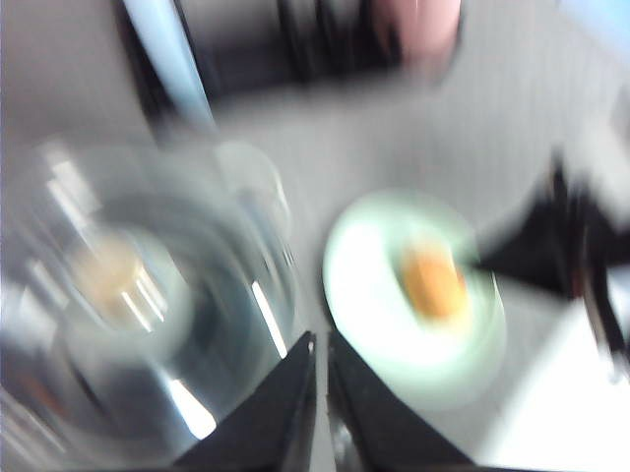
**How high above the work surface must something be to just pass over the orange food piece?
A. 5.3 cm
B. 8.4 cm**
A

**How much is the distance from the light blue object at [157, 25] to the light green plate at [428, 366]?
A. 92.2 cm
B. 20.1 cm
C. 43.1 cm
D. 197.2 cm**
C

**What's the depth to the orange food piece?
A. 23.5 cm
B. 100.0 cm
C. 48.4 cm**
C

